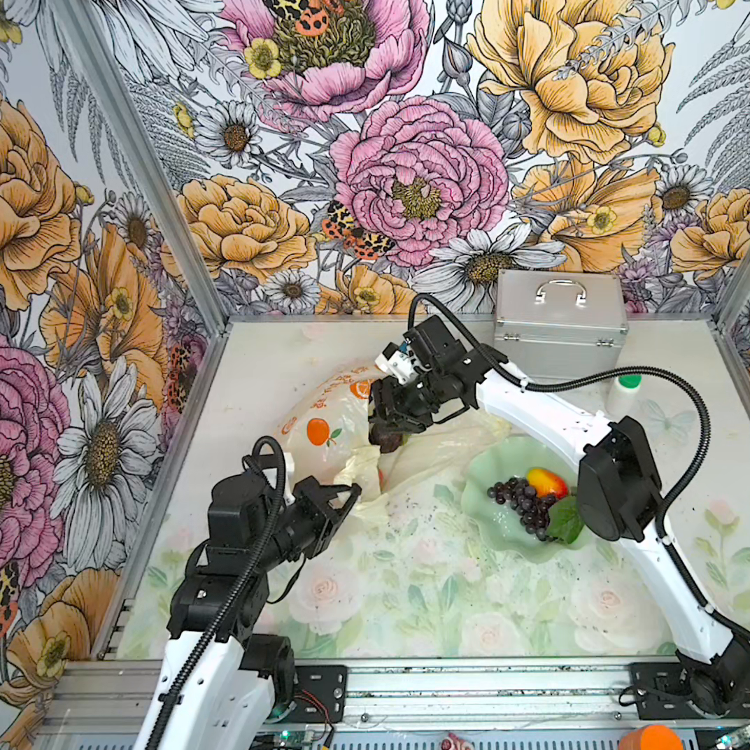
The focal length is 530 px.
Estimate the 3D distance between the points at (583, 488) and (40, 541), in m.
0.733
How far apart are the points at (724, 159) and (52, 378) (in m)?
1.184
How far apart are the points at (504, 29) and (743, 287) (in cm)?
76.5
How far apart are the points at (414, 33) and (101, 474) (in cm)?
87.0
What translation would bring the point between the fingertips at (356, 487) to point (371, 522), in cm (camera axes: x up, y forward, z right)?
-4.5, -2.0, 2.4
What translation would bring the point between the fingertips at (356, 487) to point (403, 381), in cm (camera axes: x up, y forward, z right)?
15.3, 8.0, 6.1
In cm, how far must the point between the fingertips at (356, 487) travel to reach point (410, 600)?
21.5
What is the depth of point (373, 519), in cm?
74.5
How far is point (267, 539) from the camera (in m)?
0.634
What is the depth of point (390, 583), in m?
0.853
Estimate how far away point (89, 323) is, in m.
0.838
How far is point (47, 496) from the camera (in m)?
0.748
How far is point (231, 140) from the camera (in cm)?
96.0
